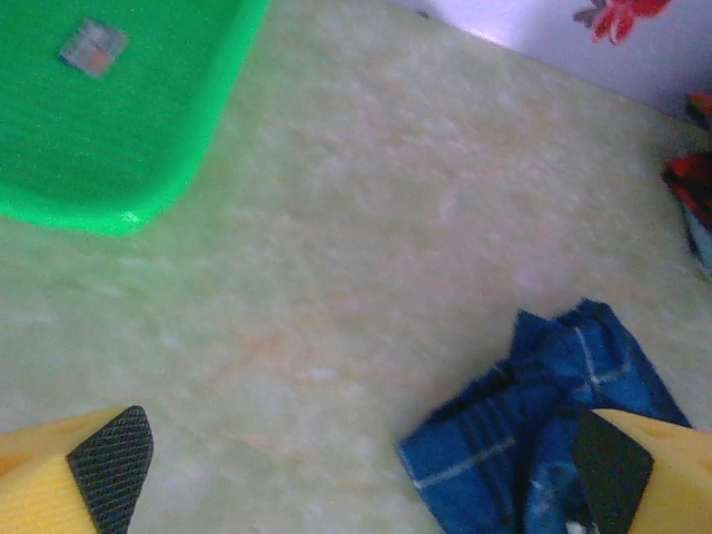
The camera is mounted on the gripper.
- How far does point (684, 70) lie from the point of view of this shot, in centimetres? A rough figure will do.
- 53cm
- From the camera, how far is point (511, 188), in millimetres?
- 455mm
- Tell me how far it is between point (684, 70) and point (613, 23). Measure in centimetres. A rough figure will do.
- 12cm
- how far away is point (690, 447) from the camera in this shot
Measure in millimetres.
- 71mm
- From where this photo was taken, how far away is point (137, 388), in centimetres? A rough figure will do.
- 29cm
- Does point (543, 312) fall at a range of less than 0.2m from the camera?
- No
